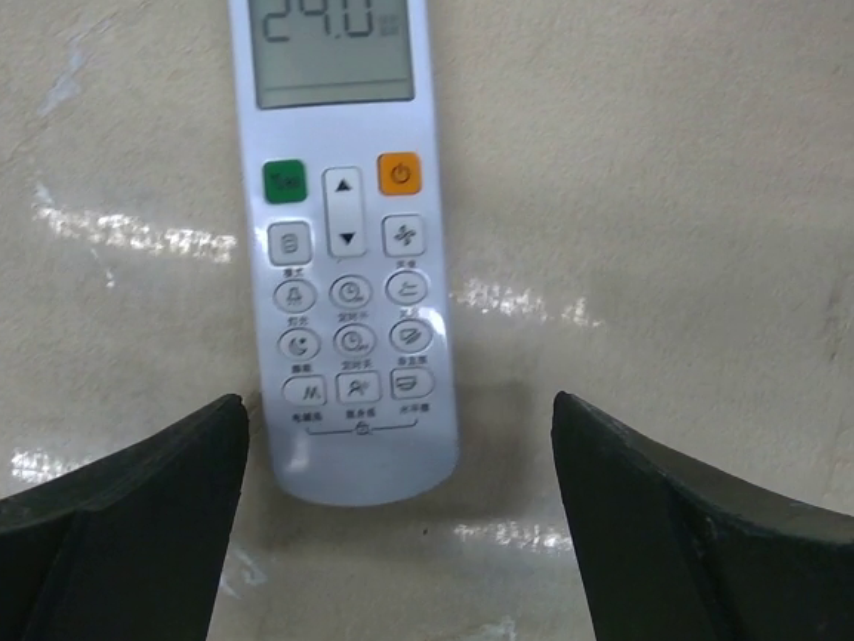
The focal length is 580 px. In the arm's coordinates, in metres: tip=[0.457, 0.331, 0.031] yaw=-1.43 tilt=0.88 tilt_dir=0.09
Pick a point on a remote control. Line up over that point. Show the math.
Remote control: pixel (341, 240)
Going straight down, the gripper lands at: (398, 407)
Offset right in the image ≈ -0.014 m
Offset up in the image ≈ 0.040 m
Image right, in the arm's axes = (cos(yaw), sin(yaw)) = (cos(-1.43), sin(-1.43)) = (0.140, -0.990)
Image up, in the arm's axes = (-sin(yaw), cos(yaw)) = (0.990, 0.140)
Move = offset right · image right + offset up · image up = -0.014 · (0.140, -0.990) + 0.040 · (0.990, 0.140) = (0.038, 0.019) m
Target = tip + move = (0.457, 0.331) + (0.038, 0.019) = (0.495, 0.350) m
Distance to move = √(0.038² + 0.019²) = 0.042 m
Lined up to begin with (within 0.02 m)? 0.042 ≥ 0.02, so no
